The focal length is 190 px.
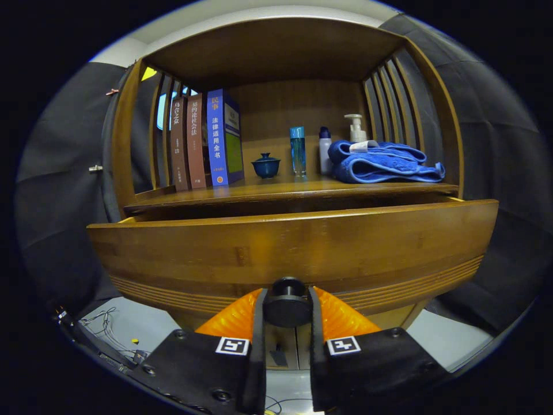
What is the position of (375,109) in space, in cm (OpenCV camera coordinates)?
(28.5, -33.9, 43.3)

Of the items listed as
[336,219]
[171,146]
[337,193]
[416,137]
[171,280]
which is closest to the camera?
[336,219]

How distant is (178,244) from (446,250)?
0.841ft

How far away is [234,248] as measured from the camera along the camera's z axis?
140mm

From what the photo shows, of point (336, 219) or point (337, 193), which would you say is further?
point (337, 193)

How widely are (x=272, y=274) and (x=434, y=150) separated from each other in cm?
92.0

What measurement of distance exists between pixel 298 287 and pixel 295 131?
397 mm

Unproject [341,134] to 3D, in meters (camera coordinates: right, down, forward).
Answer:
(0.189, -0.252, 0.502)

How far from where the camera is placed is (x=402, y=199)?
0.21 m

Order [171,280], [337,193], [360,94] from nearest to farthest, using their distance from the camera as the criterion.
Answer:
[171,280] → [337,193] → [360,94]

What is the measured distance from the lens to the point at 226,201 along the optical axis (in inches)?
8.71

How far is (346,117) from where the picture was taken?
413 millimetres

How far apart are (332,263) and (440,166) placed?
26.0 centimetres

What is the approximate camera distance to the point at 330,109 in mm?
483

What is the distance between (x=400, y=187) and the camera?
0.656 feet

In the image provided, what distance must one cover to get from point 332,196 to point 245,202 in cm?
10.2

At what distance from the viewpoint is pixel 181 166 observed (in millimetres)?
390

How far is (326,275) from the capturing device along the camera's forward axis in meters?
0.14

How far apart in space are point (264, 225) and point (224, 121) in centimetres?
36.5

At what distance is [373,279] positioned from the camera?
0.14 m

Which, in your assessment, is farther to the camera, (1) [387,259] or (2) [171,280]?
(2) [171,280]

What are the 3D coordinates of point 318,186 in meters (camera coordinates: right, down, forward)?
(0.054, -0.032, 0.241)

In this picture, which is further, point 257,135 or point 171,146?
point 257,135
